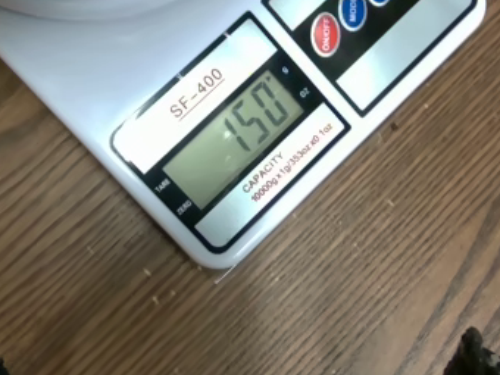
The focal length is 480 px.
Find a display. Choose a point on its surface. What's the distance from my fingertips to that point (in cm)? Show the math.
Where the fingertips would meet: pixel (222, 366), depth: about 9.5 cm
Display: pixel (256, 119), depth: about 16.8 cm
Forward = object depth - fingertip depth = 16.8 - 9.5 = 7.3 cm
Right of the fingertips: about 1.1 cm
Down from the fingertips: about -6.1 cm
Distance = sqrt(forward^2 + right^2 + down^2) = sqrt(7.3^2 + 1.1^2 + (-6.1)^2) = 9.6 cm
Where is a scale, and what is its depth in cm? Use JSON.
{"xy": [222, 62], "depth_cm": 16.6}
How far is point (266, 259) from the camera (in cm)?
18.2
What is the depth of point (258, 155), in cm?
16.8
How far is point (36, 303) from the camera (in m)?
0.174
